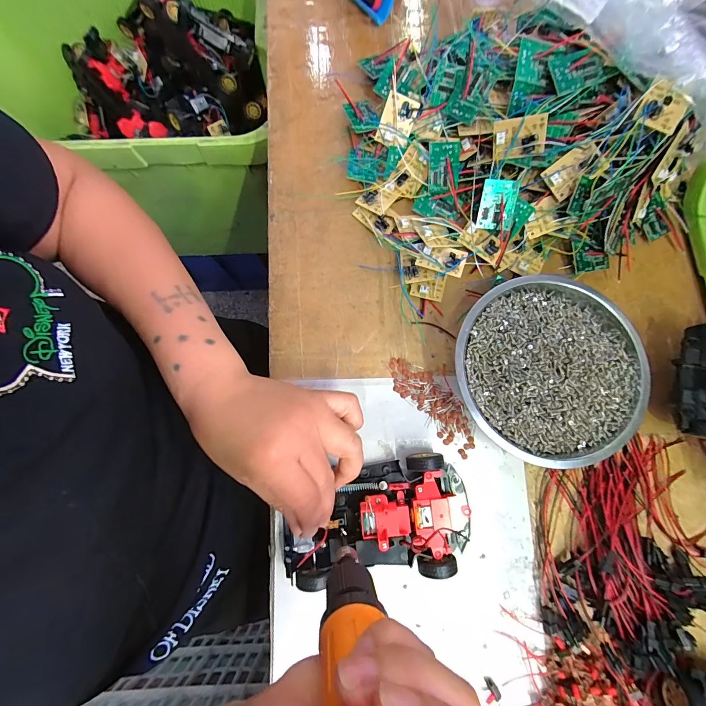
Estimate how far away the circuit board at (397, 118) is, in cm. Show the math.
Edges: (405, 95), (388, 146)
Actual span: about 4.9 cm
Apparent span = sqrt((405 - 388)^2 + (146 - 95)^2) = 54 px
Focal length: about 340 px
Distance = focal length * actual span / apparent span = 340 * 4.9 / 54 = 30.9 cm
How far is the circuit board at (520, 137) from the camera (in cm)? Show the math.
Edges: (492, 136), (546, 136)
Actual span: about 4.5 cm
Apparent span = 546 - 492 = 54 px
Distance = focal length * actual span / apparent span = 340 * 4.5 / 54 = 28.3 cm
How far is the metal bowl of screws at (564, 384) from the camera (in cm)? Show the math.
Edges: (455, 372), (650, 372)
Actual span: about 16.0 cm
Apparent span = 650 - 455 = 195 px
Distance = focal length * actual span / apparent span = 340 * 16.0 / 195 = 27.9 cm
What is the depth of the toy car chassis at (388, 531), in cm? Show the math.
Edges: (284, 524), (470, 524)
Actual span: about 14.2 cm
Apparent span = 470 - 284 = 186 px
Distance = focal length * actual span / apparent span = 340 * 14.2 / 186 = 26.0 cm
